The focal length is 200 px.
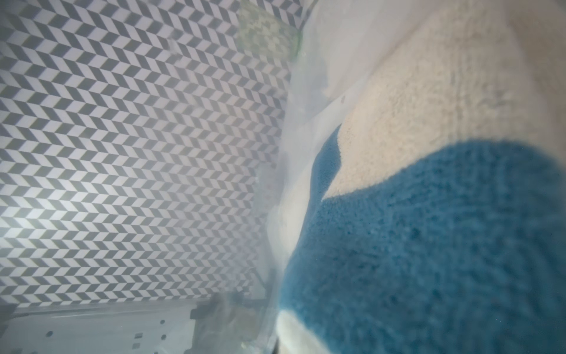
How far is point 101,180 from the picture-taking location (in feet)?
1.72

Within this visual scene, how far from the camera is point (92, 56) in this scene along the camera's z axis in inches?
17.43

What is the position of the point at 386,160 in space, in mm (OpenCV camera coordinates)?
(31, -5, 61)

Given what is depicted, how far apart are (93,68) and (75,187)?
0.28m

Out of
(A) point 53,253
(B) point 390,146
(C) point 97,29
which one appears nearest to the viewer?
(B) point 390,146

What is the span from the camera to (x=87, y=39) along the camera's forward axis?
431mm

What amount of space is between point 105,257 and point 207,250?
0.28m

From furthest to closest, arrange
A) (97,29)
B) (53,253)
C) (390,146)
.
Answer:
1. (53,253)
2. (97,29)
3. (390,146)

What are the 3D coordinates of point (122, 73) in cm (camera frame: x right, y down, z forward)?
(-38.5, -23.2, 46.8)

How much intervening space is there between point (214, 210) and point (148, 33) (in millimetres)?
457

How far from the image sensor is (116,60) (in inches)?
17.96

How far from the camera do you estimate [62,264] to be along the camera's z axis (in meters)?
0.54

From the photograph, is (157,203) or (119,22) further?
(157,203)

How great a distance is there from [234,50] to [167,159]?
1.084ft

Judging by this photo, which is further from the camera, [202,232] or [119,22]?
[202,232]

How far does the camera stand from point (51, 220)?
1.686ft

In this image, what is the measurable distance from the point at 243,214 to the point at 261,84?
38.3cm

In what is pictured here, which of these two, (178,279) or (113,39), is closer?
(113,39)

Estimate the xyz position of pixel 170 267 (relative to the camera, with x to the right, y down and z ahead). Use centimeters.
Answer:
(-36.5, 26.2, 63.0)

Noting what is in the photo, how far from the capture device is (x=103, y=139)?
0.50 m

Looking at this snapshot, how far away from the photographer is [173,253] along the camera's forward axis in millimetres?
638

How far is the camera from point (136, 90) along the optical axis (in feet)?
1.60

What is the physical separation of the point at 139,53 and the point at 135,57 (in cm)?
1.3
